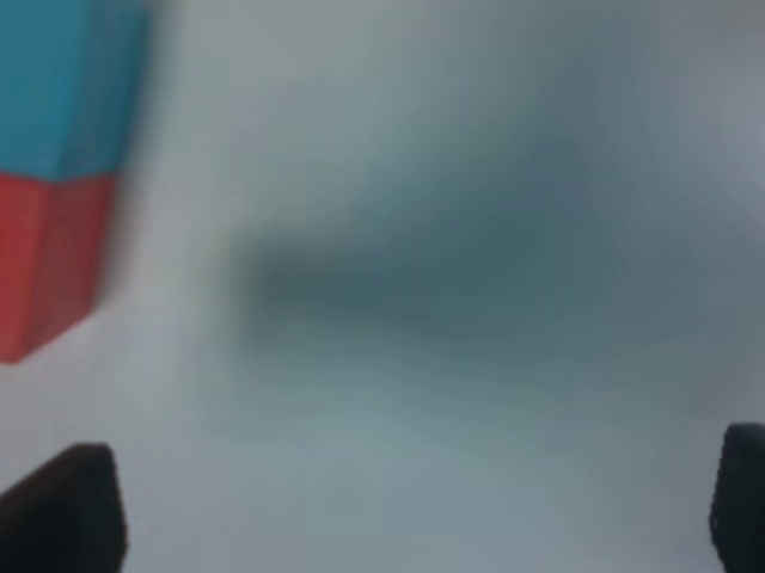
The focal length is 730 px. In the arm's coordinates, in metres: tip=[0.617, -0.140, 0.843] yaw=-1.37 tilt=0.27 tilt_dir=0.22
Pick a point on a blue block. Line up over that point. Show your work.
Blue block: at (69, 102)
Going straight down, the gripper lands at: (386, 365)
Gap right in the picture ≈ -0.068 m
Gap up in the picture ≈ 0.064 m
Picture right, in the arm's axes = (cos(yaw), sin(yaw)) = (cos(-1.37), sin(-1.37)) = (0.199, -0.980)
Picture up, in the arm's axes = (-sin(yaw), cos(yaw)) = (0.980, 0.199)
Move = gap right × picture right + gap up × picture up = -0.068 × (0.199, -0.980) + 0.064 × (0.980, 0.199) = (0.049, 0.079) m
Goal = tip + move = (0.617, -0.140) + (0.049, 0.079) = (0.666, -0.061) m
Distance to move = √(0.049² + 0.079²) = 0.093 m
Lined up to begin with (within 0.02 m)? 0.093 ≥ 0.02, so no
